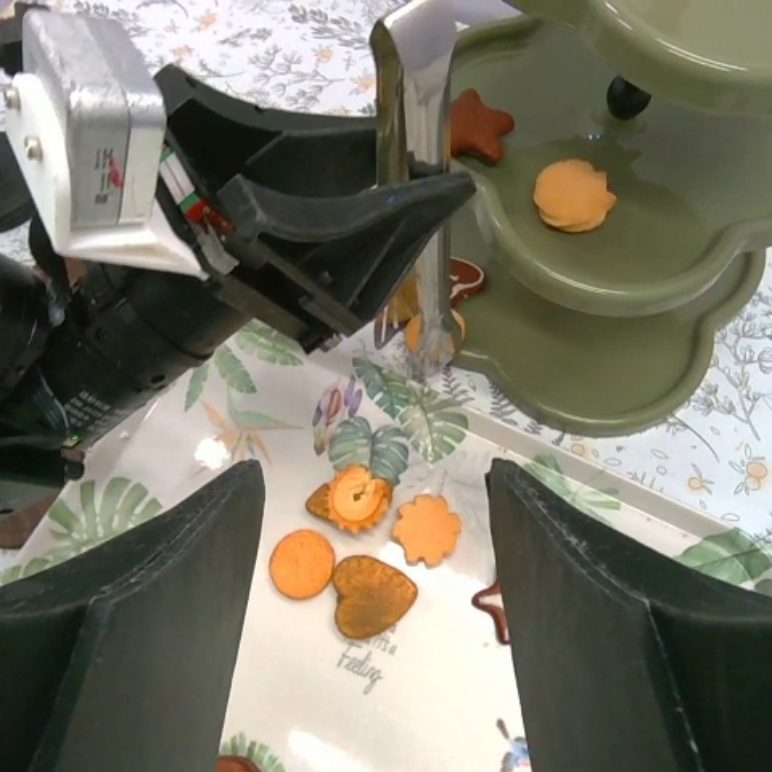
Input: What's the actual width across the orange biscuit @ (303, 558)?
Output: ~4.1 cm.
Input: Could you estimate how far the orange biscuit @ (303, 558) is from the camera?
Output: ~40.4 cm.
